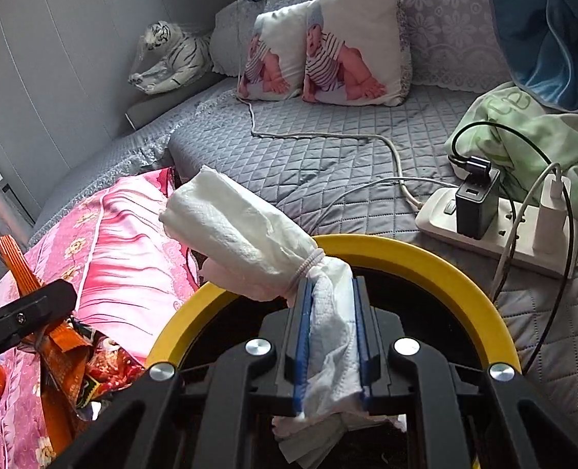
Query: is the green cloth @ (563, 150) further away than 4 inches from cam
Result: yes
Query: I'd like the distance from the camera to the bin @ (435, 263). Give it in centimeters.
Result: Approximately 20.8 centimeters.
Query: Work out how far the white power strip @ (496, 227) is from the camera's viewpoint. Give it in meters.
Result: Roughly 0.287 meters from the viewpoint.
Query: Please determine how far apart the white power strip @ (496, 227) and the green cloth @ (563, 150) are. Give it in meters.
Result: 0.142 meters
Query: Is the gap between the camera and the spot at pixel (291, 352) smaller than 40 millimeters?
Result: no
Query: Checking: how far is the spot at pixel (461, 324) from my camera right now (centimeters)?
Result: That's 18.4 centimeters.
